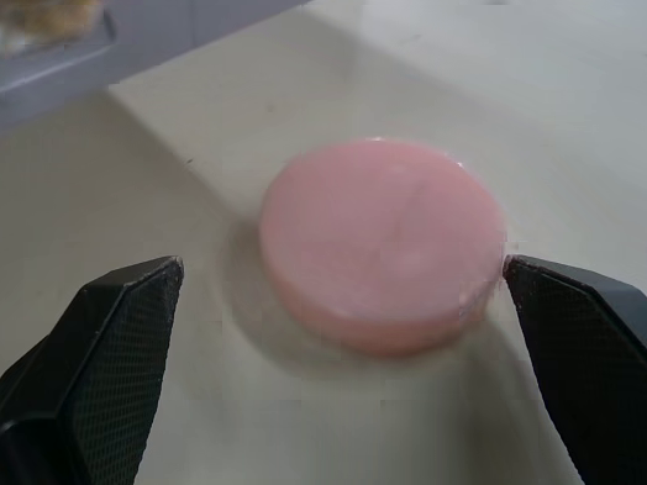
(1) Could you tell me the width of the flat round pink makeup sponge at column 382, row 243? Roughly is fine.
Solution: around 5 cm
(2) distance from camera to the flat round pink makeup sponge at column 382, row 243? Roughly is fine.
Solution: around 10 cm
